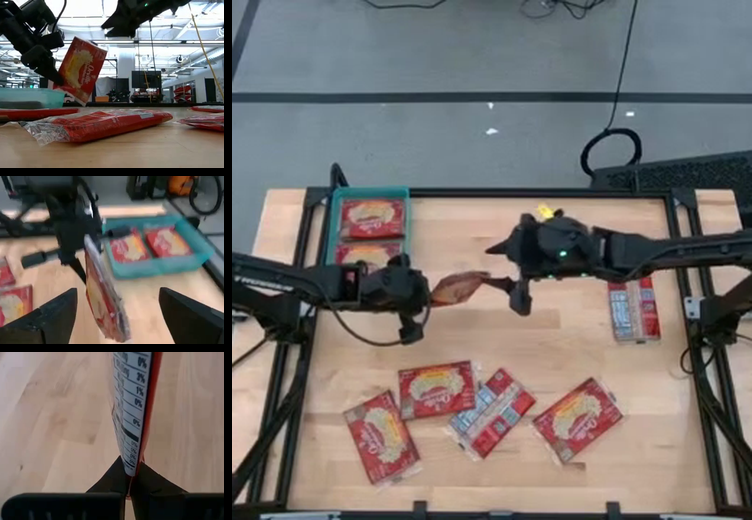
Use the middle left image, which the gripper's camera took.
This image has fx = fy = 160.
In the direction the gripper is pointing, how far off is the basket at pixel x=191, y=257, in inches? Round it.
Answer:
11 in
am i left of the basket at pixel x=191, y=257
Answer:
yes
